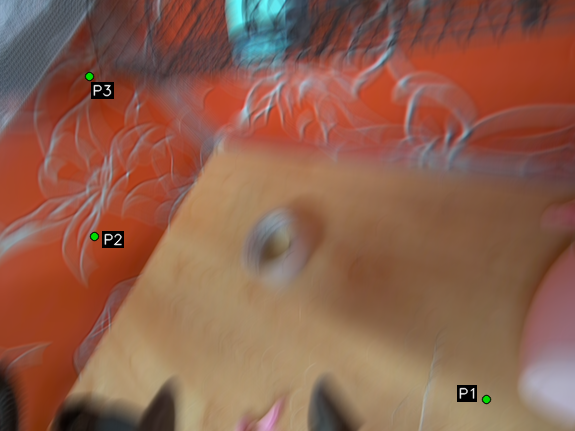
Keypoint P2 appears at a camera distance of 22.8 inches.
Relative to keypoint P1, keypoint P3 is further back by 8.8 inches.
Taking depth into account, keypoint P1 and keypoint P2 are 25.9 inches apart.
